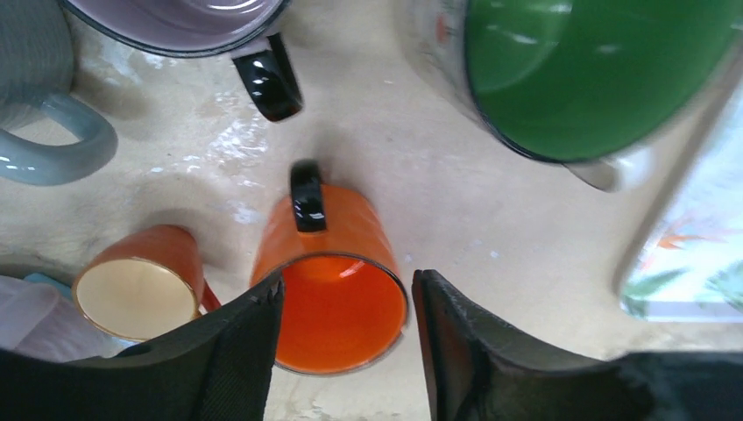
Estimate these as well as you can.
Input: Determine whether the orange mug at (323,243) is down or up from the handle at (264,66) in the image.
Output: down
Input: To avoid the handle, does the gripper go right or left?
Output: right
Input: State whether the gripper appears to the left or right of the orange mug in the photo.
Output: right
